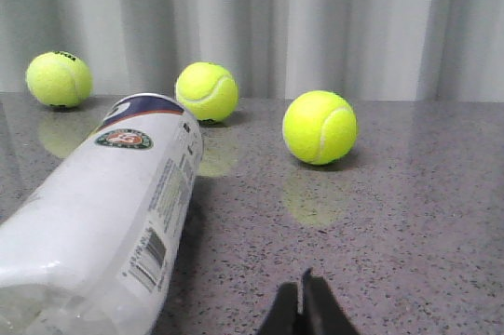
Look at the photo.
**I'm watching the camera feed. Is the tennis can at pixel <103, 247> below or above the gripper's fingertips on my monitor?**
Above

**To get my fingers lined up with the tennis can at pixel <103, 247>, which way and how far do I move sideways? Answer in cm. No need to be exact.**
8 left

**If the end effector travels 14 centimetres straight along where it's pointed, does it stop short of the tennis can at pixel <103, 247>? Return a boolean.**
False

